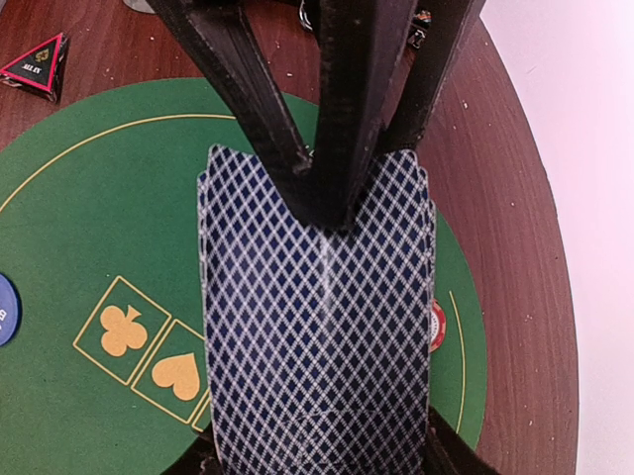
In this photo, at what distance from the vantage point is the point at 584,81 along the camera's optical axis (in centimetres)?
36.6

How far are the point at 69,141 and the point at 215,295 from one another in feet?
0.668

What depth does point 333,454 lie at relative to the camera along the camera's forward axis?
7.1 centimetres

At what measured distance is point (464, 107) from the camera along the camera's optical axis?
1.236ft

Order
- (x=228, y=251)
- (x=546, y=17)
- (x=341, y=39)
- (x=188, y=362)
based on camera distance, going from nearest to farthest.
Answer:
(x=341, y=39)
(x=228, y=251)
(x=188, y=362)
(x=546, y=17)

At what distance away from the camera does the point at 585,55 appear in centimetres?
35.3

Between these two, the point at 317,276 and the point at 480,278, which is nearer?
the point at 317,276

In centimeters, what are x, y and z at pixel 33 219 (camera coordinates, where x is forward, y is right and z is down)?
(16.3, -18.8, -1.0)

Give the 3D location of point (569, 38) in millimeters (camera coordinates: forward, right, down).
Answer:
(370, 395, -314)

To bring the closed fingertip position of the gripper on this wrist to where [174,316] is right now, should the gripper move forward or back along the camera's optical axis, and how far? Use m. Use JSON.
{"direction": "forward", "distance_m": 0.101}

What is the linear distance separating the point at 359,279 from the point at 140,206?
17.5 centimetres

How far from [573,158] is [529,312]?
0.254m

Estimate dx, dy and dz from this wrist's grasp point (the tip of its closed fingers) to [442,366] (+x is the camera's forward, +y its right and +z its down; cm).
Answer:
(17.9, 10.6, 6.3)

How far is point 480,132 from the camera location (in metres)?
0.380

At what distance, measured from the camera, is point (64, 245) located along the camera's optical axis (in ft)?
0.558

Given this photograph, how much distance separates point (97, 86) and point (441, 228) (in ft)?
1.050

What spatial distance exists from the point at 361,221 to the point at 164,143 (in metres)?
0.185

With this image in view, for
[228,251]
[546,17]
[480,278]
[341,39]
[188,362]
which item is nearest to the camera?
[341,39]

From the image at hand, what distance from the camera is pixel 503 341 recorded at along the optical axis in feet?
1.039

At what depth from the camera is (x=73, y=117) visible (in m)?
0.186

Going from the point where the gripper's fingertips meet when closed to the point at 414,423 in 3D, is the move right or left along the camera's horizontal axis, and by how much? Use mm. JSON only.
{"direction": "right", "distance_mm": 22}

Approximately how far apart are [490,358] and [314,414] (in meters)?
0.305

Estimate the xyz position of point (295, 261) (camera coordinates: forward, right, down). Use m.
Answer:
(0.079, -0.006, 0.006)

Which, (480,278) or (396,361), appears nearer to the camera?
(396,361)

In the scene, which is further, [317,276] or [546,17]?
[546,17]

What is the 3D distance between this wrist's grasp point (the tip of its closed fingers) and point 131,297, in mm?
151

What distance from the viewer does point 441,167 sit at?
0.328 metres
